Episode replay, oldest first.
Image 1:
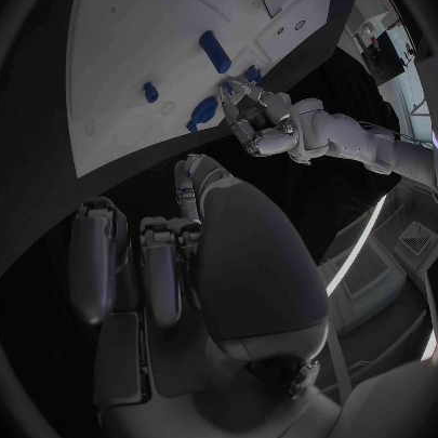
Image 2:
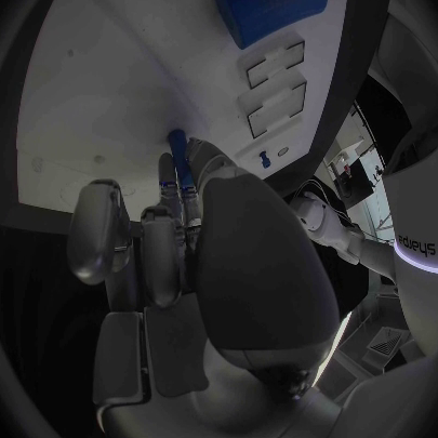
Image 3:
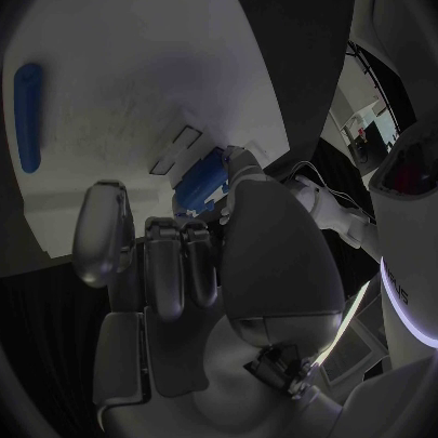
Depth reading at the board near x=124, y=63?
About 4.6 centimeters
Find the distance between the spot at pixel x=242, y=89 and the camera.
About 10.0 centimeters
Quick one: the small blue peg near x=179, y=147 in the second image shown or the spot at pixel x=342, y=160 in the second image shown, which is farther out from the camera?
The spot at pixel x=342, y=160 in the second image shown
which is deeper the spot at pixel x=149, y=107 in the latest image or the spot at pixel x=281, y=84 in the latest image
The spot at pixel x=281, y=84 in the latest image
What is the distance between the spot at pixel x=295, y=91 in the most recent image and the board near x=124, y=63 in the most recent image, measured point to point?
About 16.7 centimeters
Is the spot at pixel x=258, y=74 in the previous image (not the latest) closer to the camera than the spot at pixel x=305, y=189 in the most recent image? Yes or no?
Yes
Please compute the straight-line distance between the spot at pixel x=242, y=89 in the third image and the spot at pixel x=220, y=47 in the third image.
About 4.2 centimeters
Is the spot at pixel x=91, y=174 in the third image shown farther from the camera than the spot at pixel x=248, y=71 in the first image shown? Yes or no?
No
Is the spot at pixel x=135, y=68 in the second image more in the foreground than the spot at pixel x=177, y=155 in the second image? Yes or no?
Yes
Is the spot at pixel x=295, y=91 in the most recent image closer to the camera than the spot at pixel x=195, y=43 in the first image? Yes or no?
No
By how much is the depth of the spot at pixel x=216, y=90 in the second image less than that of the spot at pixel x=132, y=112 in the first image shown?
3.5 centimeters
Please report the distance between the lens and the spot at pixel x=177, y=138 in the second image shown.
About 11.2 centimeters
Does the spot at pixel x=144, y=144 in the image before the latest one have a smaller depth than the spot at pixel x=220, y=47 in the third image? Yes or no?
No
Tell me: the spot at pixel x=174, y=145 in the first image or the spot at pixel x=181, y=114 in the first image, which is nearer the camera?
The spot at pixel x=181, y=114 in the first image
